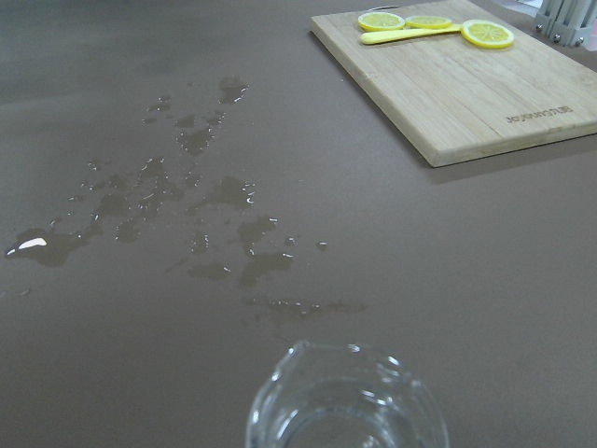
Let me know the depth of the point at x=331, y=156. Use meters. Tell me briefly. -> The point at x=331, y=156 lies at roughly 0.379m from the camera.
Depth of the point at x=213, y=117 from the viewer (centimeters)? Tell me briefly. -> The point at x=213, y=117 is at a depth of 42.8cm.
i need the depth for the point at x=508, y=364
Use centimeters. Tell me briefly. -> The point at x=508, y=364 sits 23.8cm from the camera.
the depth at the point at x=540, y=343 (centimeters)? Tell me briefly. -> The depth of the point at x=540, y=343 is 24.8cm.
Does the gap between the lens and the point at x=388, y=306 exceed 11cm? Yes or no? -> yes
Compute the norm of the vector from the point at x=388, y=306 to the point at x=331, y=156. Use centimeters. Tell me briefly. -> Between the point at x=388, y=306 and the point at x=331, y=156, the distance is 16.0cm.
